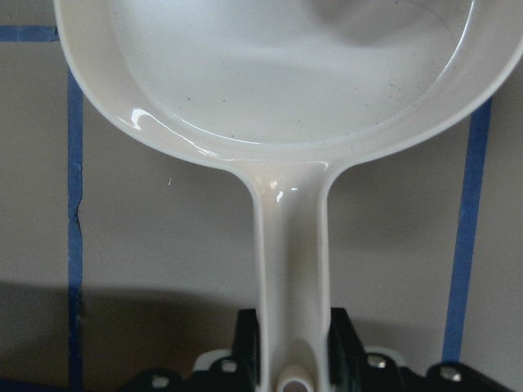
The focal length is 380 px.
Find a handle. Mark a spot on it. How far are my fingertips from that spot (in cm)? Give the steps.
Where the fingertips would meet: at (291, 332), depth ≈ 16.0 cm
Handle: at (289, 191), depth ≈ 16.6 cm
Ahead = object depth − fingertip depth = 16.6 − 16.0 = 0.6 cm
Right of the fingertips ≈ 0.0 cm
Down from the fingertips ≈ -6.0 cm
Total distance = √(ahead² + right² + down²) = √(0.6² + 0.0² + (-6.0)²) = 6.0 cm
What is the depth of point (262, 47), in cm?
21.3
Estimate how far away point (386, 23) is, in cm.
20.3
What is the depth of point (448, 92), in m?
0.184
